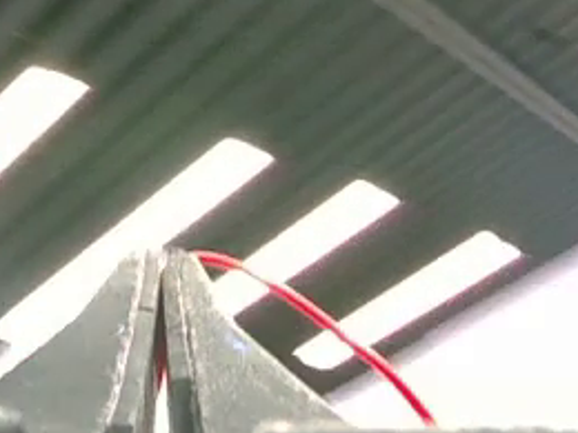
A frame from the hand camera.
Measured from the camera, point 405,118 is 2.73 metres away.
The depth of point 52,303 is 2.77 metres.
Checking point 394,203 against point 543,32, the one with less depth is point 543,32.
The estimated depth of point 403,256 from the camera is 3.49 metres.
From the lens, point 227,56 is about 2.19 metres away.
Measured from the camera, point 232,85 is 2.29 metres away.
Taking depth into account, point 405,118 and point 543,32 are 0.47 metres apart.
